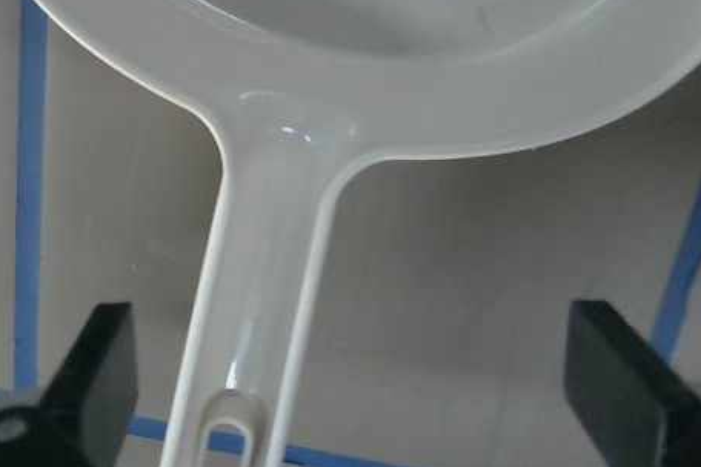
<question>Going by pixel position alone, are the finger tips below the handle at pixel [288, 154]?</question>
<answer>Yes.</answer>
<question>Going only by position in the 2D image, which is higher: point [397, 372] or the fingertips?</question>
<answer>In the 2D image, the fingertips appear higher than point [397, 372].</answer>
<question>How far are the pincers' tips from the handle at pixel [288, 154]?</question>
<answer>Straight-line range from the fingertips to the handle at pixel [288, 154]: 0.07 m.</answer>
